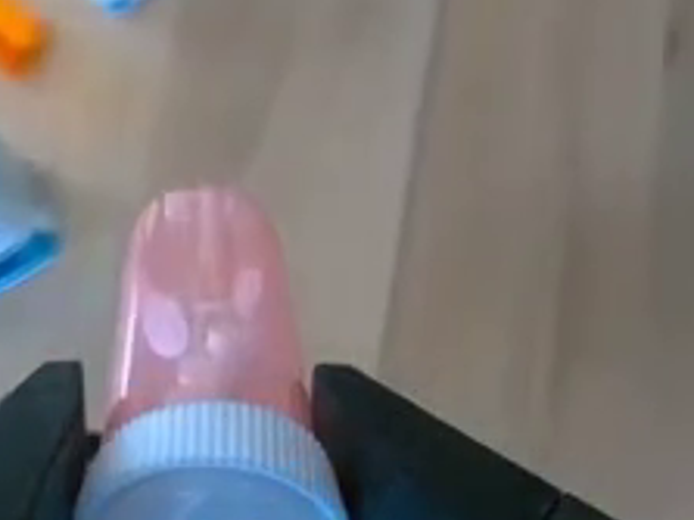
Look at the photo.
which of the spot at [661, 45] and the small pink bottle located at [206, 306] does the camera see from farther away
The spot at [661, 45].
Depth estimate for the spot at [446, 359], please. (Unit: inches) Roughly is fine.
17 in.
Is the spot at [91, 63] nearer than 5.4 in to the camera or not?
No.
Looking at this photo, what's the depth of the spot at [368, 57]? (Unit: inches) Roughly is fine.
12 in.
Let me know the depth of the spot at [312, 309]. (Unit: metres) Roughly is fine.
0.29 m.
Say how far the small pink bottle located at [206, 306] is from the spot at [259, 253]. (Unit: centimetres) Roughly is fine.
2 cm.
